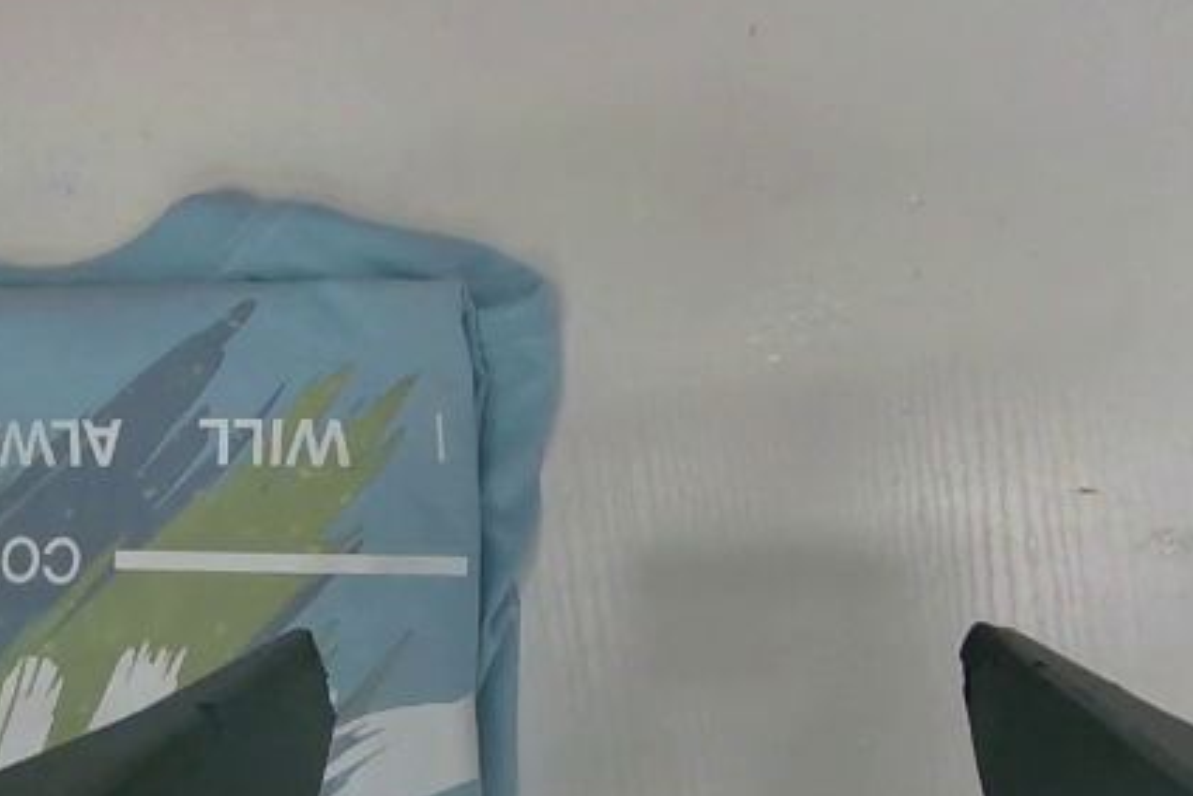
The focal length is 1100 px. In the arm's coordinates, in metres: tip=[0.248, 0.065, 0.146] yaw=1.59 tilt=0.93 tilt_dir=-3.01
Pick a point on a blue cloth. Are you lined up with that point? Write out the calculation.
Blue cloth: pixel (71, 482)
Going straight down, the gripper lands at: (732, 611)
Gap right in the picture ~ -0.171 m
Gap up in the picture ~ 0.034 m
Picture right, in the arm's axes = (cos(yaw), sin(yaw)) = (cos(1.59), sin(1.59)) = (-0.019, 1.000)
Picture up, in the arm's axes = (-sin(yaw), cos(yaw)) = (-1.000, -0.019)
Move = gap right * picture right + gap up * picture up = -0.171 * (-0.019, 1.000) + 0.034 * (-1.000, -0.019) = (-0.031, -0.172) m
New position = tip + move = (0.248, 0.065) + (-0.031, -0.172) = (0.217, -0.107) m
Distance to move = sqrt((-0.031)**2 + (-0.172)**2) = 0.175 m
Lined up (within 0.02 m)? 0.175 >= 0.02, so no
